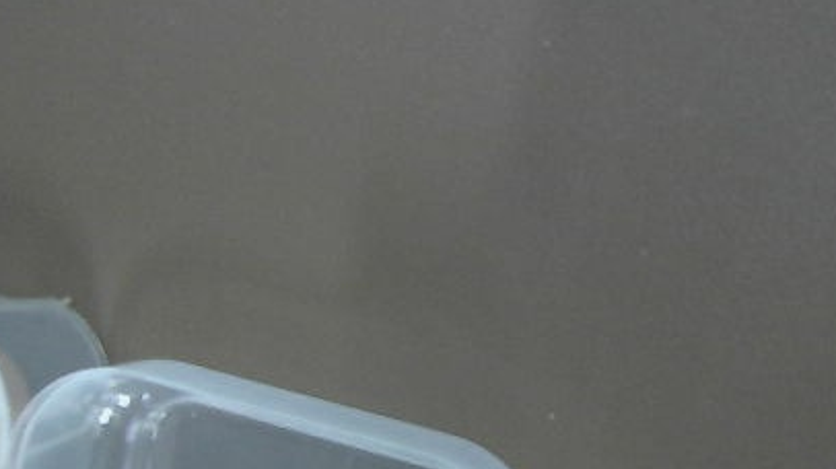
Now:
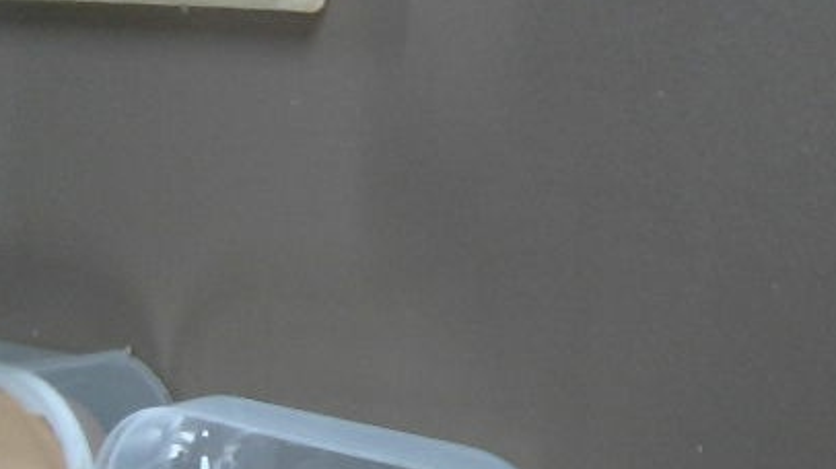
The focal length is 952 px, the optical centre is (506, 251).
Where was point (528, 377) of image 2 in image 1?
[387, 329]
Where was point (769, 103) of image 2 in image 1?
[654, 62]
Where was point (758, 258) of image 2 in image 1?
[630, 222]
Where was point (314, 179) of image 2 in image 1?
[186, 105]
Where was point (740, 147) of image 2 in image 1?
[622, 104]
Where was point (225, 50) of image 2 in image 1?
out of view
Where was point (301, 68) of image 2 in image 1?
out of view
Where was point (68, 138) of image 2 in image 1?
out of view
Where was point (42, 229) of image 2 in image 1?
out of view
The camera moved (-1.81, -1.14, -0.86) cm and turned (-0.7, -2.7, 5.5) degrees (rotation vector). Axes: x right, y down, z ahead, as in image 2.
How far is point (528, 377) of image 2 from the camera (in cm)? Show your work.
Same point in image 1: (387, 329)
Lens distortion: small
With the camera's turn undone = (387, 329) rotated by (0.7, 2.7, -5.5) degrees = (440, 326)
Shift in x = 440 - 528 = -88 px
Pixels from centre = 440 - 506 = -66 px
Depth = (focal length × move right - pixels from centre × move ahead) / shift = (952 × (-1.81) - (-66) × (-0.86)) / (-88) = (-1723.12 - 56.76) / (-88) = -1779.88 / (-88) = 20.2 cm
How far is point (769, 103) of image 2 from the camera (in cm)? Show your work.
Same point in image 1: (654, 62)
Lens distortion: small
With the camera's turn undone = (654, 62) rotated by (0.7, 2.7, -5.5) degrees = (681, 33)
Shift in x = 681 - 769 = -88 px
Pixels from centre = 681 - 506 = 175 px
Depth = (focal length × move right - pixels from centre × move ahead) / shift = (952 × (-1.81) - 175 × (-0.86)) / (-88) = (-1723.12 - (-150.5)) / (-88) = -1572.62 / (-88) = 17.9 cm
